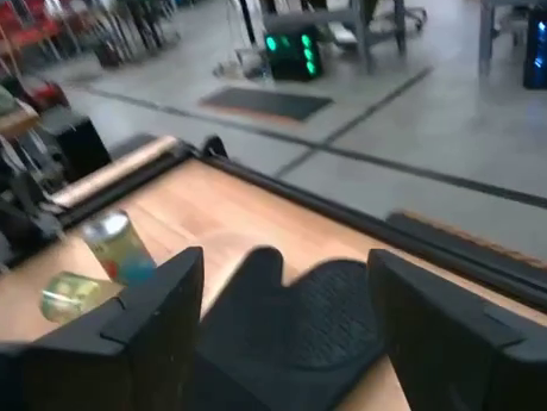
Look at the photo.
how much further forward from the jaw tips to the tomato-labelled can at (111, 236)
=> I'd say 35.5 centimetres.
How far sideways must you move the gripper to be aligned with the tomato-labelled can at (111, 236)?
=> 19.2 centimetres to the left, more or less.
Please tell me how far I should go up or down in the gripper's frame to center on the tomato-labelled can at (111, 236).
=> Shift 17.0 centimetres down.
